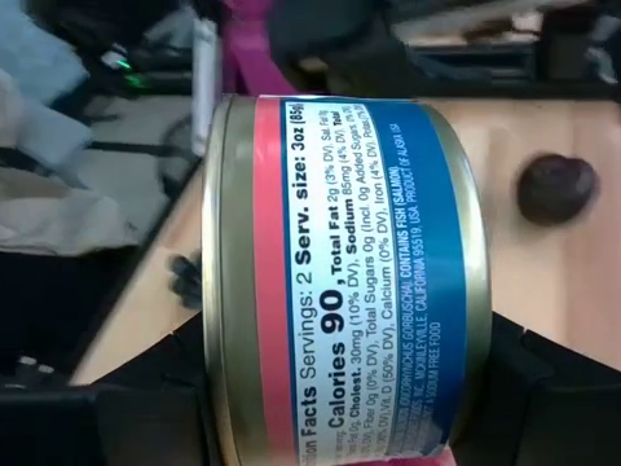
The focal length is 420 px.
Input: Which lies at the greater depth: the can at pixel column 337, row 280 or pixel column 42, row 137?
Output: pixel column 42, row 137
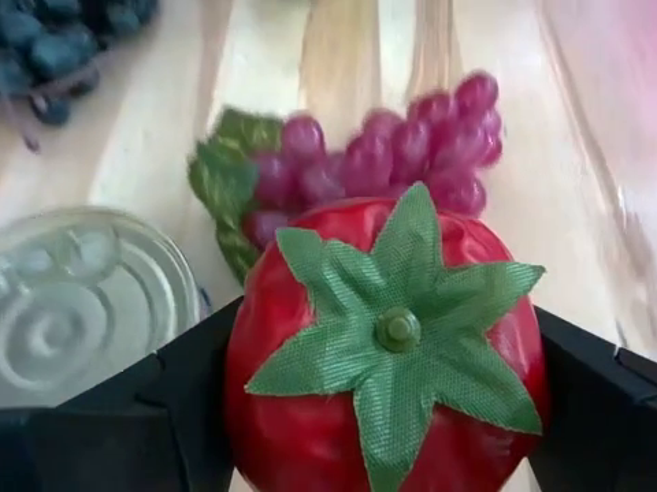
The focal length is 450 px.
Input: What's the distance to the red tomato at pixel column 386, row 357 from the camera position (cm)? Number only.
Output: 6.8
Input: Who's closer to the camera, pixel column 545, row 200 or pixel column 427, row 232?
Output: pixel column 427, row 232
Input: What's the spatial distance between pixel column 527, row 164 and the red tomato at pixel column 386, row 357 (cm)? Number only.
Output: 17.0
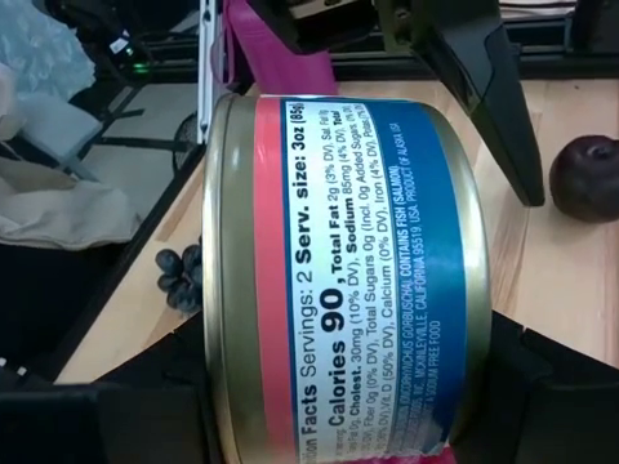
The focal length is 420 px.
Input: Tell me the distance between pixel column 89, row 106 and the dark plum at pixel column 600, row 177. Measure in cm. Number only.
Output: 241.6
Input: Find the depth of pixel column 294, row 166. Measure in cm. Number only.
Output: 6.6
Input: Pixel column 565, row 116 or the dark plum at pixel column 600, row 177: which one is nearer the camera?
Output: dark plum at pixel column 600, row 177
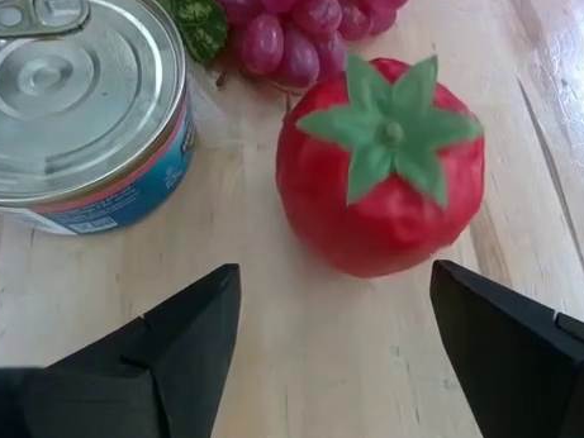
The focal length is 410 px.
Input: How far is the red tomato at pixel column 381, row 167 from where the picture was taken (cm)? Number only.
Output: 10.4
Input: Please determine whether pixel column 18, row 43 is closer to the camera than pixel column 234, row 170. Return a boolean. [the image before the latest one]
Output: False
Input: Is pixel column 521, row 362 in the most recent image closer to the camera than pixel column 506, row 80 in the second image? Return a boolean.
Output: True
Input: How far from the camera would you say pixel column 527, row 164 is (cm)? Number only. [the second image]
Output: 20.5
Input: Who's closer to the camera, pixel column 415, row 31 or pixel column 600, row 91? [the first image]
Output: pixel column 415, row 31
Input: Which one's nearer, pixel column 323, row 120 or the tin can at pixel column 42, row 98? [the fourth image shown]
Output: pixel column 323, row 120
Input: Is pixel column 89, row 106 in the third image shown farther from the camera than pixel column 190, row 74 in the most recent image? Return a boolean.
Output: True
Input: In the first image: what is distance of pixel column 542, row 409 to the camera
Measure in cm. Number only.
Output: 5.8
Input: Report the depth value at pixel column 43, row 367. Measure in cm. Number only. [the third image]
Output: 33.9
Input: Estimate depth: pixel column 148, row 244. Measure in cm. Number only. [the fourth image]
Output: 15.5
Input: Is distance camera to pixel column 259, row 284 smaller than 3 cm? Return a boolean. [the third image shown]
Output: False
